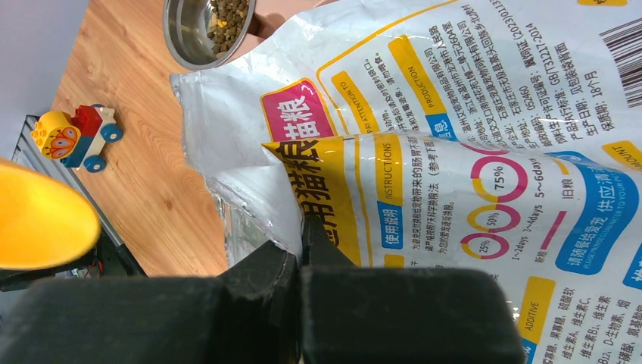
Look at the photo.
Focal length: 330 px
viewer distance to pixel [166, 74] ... 445 millimetres
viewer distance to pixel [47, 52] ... 570 millimetres
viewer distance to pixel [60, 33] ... 561 millimetres
